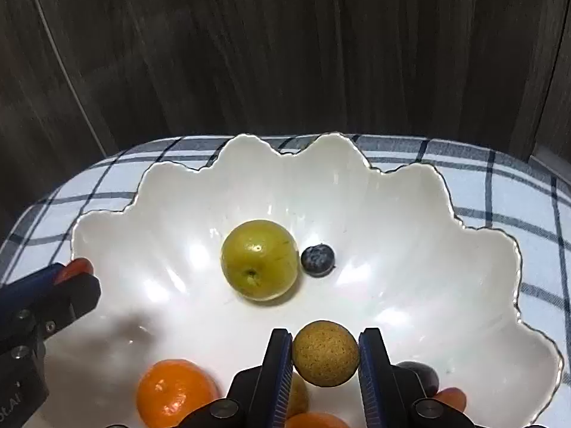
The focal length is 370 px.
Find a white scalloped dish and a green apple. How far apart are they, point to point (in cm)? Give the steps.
White scalloped dish: at (437, 282), depth ≈ 20.0 cm
Green apple: at (258, 253), depth ≈ 20.4 cm
Gap across the image ≈ 10.2 cm
Depth gap = 20.4 − 20.0 = 0.4 cm
Straight-line distance = √(gap across the image² + depth gap²) = √(10.2² + 0.4²) = 10.2 cm
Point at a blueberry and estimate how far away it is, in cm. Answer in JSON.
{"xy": [317, 258], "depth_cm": 23.3}
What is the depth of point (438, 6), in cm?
39.1
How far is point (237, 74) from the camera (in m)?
0.53
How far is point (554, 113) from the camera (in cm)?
34.8
